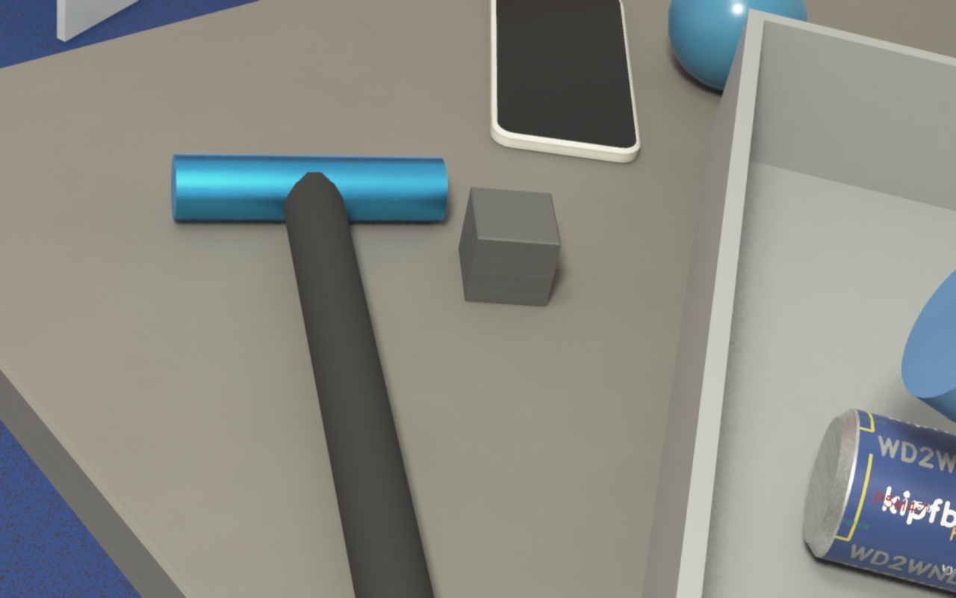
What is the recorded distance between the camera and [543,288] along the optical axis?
0.676 m

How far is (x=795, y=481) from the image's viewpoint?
2.053 ft

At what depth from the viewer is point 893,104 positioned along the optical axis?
75.1 centimetres

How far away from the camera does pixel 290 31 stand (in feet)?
2.649

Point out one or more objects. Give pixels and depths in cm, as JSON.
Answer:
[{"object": "hammer", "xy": [337, 324], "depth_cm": 61.6}]

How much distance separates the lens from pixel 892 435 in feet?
1.880

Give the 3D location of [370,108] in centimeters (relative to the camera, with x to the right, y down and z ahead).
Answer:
(-4.9, -8.7, 77.0)

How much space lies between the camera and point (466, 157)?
753 millimetres

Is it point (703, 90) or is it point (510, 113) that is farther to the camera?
point (703, 90)

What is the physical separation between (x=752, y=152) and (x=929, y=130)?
0.259 feet

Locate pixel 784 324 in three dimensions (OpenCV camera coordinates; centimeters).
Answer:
(12.6, 1.1, 69.5)

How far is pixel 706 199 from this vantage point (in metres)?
0.714

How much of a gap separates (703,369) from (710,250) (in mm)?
91

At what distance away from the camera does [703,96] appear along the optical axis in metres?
0.825

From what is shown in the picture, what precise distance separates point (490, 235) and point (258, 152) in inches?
5.07

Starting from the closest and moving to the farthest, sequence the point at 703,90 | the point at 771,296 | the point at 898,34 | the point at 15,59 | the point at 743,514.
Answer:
the point at 743,514 → the point at 771,296 → the point at 703,90 → the point at 898,34 → the point at 15,59

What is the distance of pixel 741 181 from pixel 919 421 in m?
0.120

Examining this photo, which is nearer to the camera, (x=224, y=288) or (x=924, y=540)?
(x=924, y=540)
